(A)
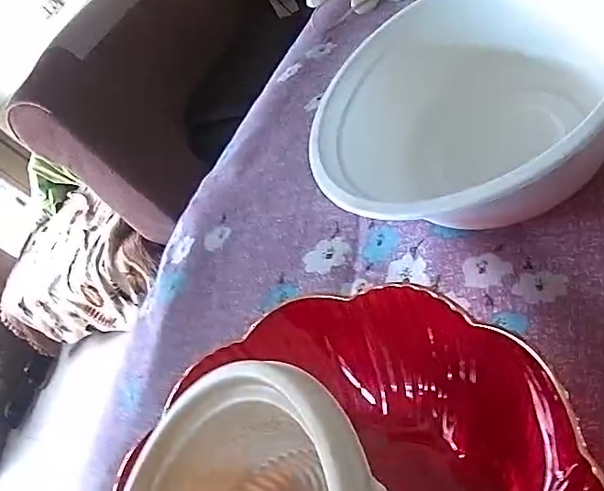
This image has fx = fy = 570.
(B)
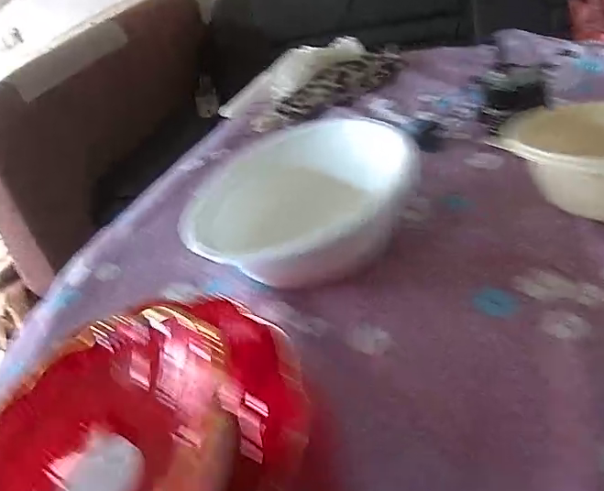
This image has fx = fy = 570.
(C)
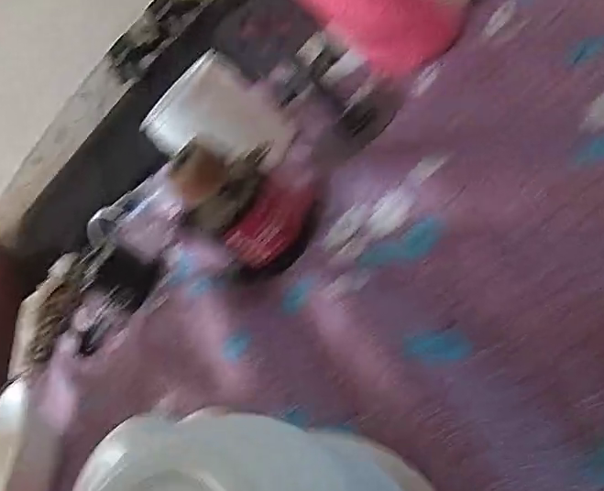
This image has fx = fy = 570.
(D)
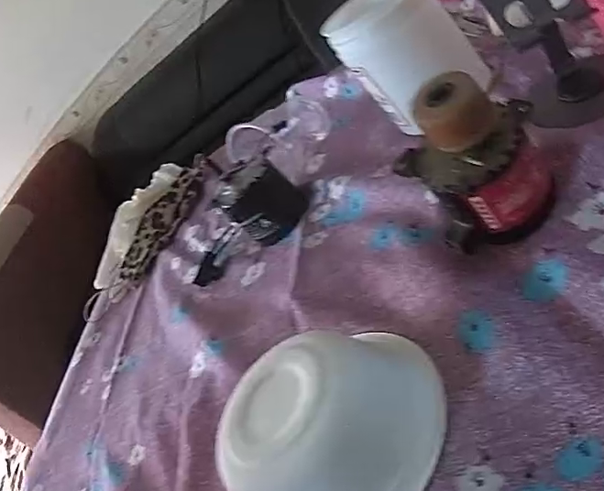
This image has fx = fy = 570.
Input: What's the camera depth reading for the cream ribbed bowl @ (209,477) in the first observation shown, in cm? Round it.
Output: 16cm
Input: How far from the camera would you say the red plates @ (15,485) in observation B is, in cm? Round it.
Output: 23cm
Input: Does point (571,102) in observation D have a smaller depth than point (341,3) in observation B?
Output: yes
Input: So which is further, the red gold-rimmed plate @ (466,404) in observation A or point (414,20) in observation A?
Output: point (414,20) in observation A
